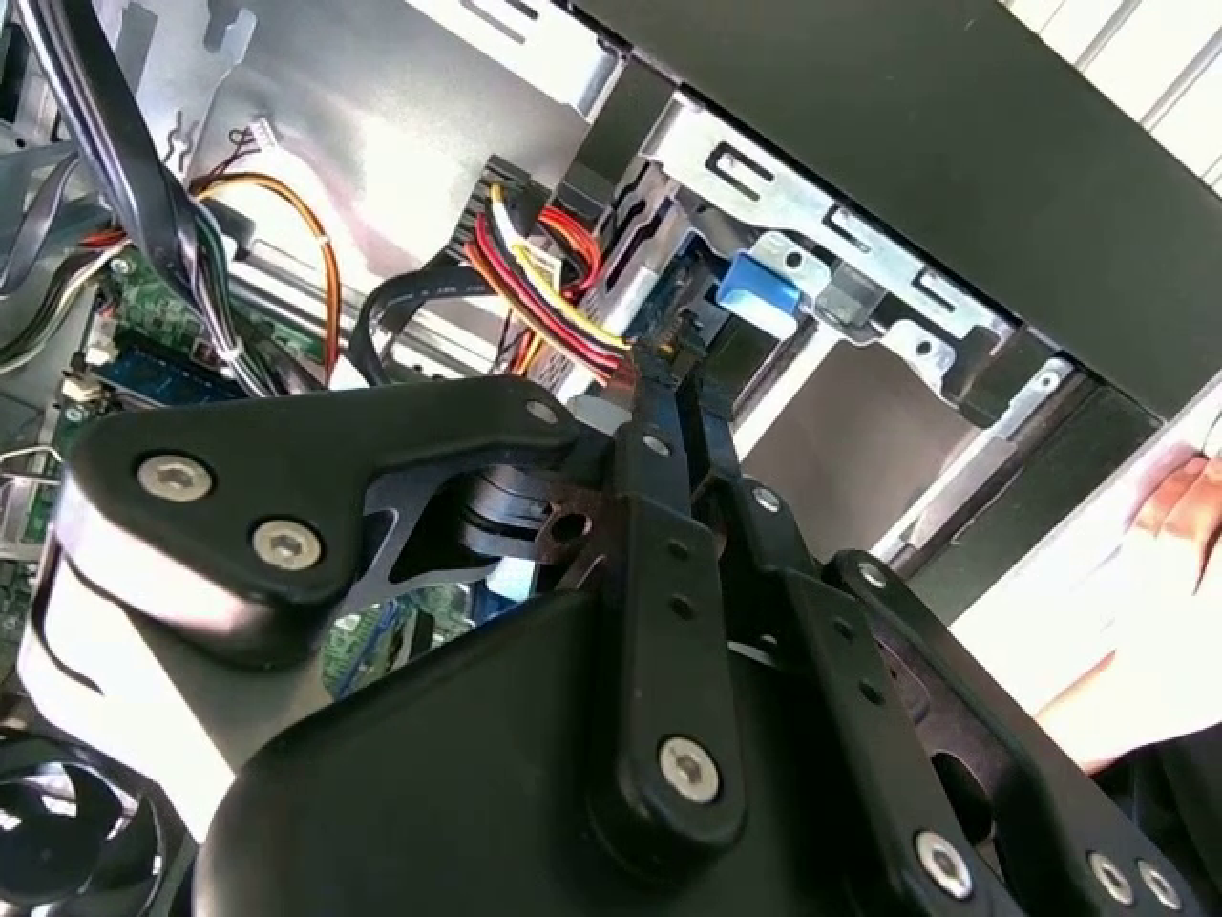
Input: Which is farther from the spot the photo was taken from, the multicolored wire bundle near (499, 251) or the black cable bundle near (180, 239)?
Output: the black cable bundle
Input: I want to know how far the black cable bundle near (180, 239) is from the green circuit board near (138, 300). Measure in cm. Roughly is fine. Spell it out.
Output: ten centimetres
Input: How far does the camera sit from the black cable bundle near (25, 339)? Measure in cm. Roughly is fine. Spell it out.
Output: twenty-nine centimetres
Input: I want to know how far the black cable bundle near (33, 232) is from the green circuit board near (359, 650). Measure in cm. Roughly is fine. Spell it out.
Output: twenty-three centimetres
